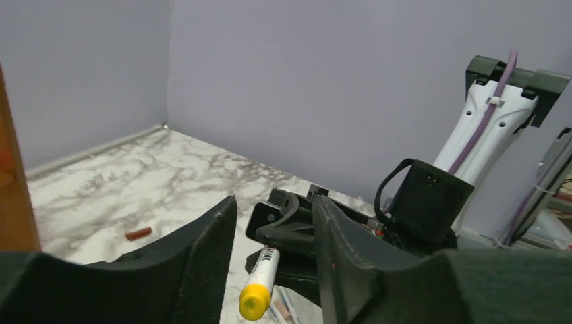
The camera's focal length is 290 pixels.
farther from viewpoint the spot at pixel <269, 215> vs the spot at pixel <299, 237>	the spot at pixel <269, 215>
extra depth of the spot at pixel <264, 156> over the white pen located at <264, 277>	76.9 centimeters
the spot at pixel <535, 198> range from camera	66.7 centimeters
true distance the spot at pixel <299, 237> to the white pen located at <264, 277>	4.1 centimeters
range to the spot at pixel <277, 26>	75.2 centimeters
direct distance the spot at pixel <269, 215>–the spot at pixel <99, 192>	46.2 centimeters
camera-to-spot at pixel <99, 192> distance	59.0 centimeters
